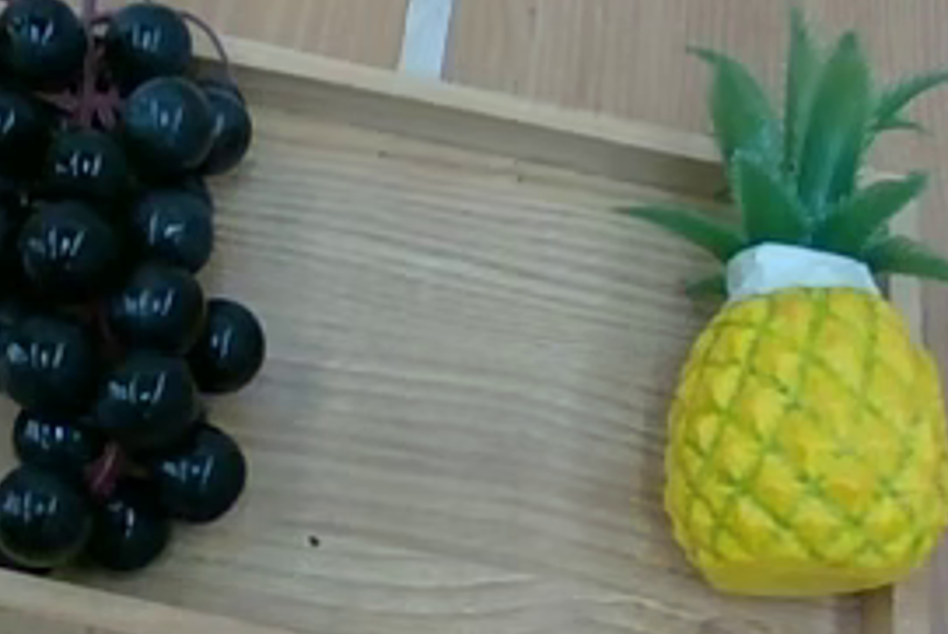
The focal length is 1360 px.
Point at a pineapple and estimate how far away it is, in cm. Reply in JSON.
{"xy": [809, 450], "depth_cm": 26.3}
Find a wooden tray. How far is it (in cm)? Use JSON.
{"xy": [446, 558], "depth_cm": 30.7}
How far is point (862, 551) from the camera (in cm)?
26.4
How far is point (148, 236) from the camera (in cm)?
28.7
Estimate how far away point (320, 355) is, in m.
0.328
